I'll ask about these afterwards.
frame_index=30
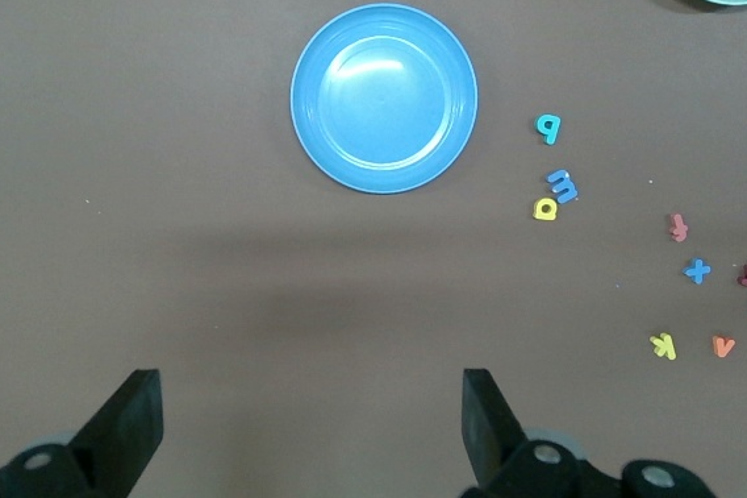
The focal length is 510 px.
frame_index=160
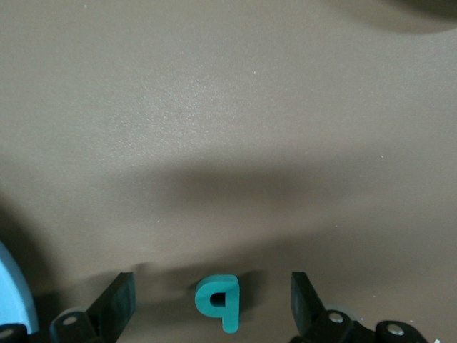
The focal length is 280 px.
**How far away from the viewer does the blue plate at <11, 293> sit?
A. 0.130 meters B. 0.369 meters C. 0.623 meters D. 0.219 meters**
A

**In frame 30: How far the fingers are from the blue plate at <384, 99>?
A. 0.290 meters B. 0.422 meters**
B

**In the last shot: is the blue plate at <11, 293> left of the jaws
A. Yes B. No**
A

